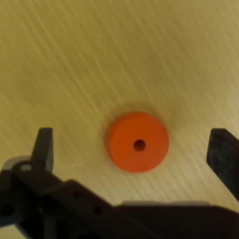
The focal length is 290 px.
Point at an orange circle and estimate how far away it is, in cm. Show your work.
Location: (137, 134)
Opposite edges: (104, 141), (169, 141)
Apparent size = 169 - 104 = 65 px
Physical size: about 3.8 cm
Depth = focal length * physical size / apparent size = 290 * 3.8 / 65 = 17.0 cm
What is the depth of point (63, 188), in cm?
9.4
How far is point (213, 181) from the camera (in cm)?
18.8
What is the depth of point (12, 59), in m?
0.166
